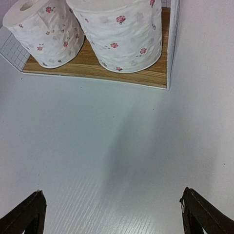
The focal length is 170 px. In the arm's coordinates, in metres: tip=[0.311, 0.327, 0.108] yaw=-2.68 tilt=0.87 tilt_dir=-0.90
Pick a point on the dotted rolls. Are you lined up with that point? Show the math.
Dotted rolls: at (121, 34)
Going straight down, the gripper lands at: (134, 191)
Error right in the image ≈ 0.009 m, ignoring height (the point only appears left of the landing spot because of the viewpoint)
Error up in the image ≈ 0.157 m
Image right, in the arm's axes = (cos(yaw), sin(yaw)) = (cos(-2.68), sin(-2.68)) = (-0.895, -0.445)
Image up, in the arm's axes = (-sin(yaw), cos(yaw)) = (0.445, -0.895)
Move = error right * image right + error up * image up = 0.009 * (-0.895, -0.445) + 0.157 * (0.445, -0.895) = (0.062, -0.145) m
New position = tip + move = (0.311, 0.327) + (0.062, -0.145) = (0.373, 0.182) m
Length of the move = sqrt(0.062^2 + (-0.145)^2) = 0.158 m
Lined up (within 0.02 m)? 0.158 >= 0.02, so no
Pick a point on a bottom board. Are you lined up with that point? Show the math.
Bottom board: at (107, 73)
Going straight down, the gripper lands at: (134, 191)
Error right in the image ≈ -0.031 m
Error up in the image ≈ 0.169 m
Image right, in the arm's axes = (cos(yaw), sin(yaw)) = (cos(-2.68), sin(-2.68)) = (-0.895, -0.445)
Image up, in the arm's axes = (-sin(yaw), cos(yaw)) = (0.445, -0.895)
Move = error right * image right + error up * image up = -0.031 * (-0.895, -0.445) + 0.169 * (0.445, -0.895) = (0.103, -0.137) m
New position = tip + move = (0.311, 0.327) + (0.103, -0.137) = (0.414, 0.190) m
Length of the move = sqrt(0.103^2 + (-0.137)^2) = 0.171 m
Lined up (within 0.02 m)? 0.171 >= 0.02, so no
